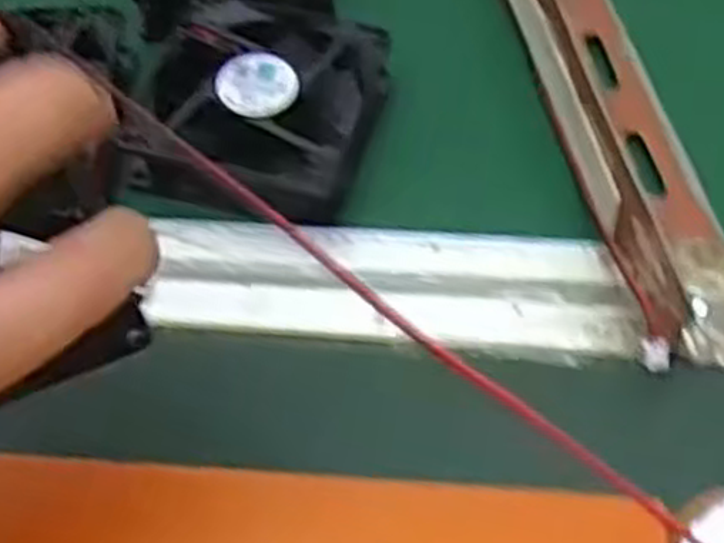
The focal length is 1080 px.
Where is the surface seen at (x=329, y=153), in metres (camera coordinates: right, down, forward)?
(-0.011, -0.040, 0.368)

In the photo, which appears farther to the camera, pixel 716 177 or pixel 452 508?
pixel 716 177

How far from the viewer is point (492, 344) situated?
1.138 ft

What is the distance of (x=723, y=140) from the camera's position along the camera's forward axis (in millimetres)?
579

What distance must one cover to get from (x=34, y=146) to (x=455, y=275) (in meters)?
0.185

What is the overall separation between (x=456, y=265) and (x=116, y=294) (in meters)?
0.167

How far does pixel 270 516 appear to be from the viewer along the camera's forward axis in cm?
29.6

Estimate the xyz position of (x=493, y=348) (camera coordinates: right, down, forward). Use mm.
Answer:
(42, 25, 346)

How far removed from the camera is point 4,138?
198mm

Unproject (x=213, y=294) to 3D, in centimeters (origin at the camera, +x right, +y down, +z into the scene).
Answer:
(-5.0, 0.8, 35.8)

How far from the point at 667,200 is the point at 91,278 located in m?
0.232

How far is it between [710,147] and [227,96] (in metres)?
0.306

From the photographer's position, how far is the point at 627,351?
346 millimetres

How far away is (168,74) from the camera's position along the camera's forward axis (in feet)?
1.317

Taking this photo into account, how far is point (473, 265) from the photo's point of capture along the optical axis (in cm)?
36.7

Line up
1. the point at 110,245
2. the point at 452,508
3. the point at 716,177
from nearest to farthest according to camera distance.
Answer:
the point at 110,245 < the point at 452,508 < the point at 716,177

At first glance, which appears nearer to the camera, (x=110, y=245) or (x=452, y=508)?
(x=110, y=245)

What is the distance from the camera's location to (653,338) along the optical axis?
0.338 m

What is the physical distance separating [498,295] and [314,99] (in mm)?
99

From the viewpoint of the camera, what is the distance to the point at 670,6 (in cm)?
57.7

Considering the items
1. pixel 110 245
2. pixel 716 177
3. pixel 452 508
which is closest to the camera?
pixel 110 245
